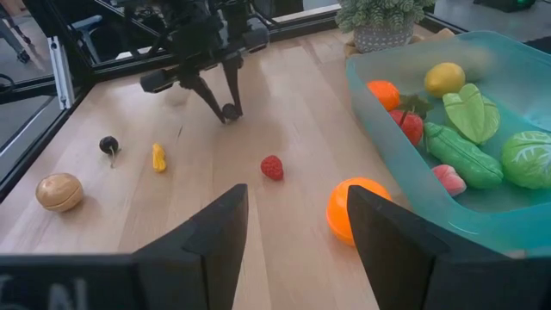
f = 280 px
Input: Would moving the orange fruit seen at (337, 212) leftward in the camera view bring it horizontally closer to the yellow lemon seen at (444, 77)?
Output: No
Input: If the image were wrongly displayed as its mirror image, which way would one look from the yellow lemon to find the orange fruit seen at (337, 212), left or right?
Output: Right
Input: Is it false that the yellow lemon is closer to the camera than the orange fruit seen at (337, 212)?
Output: Yes
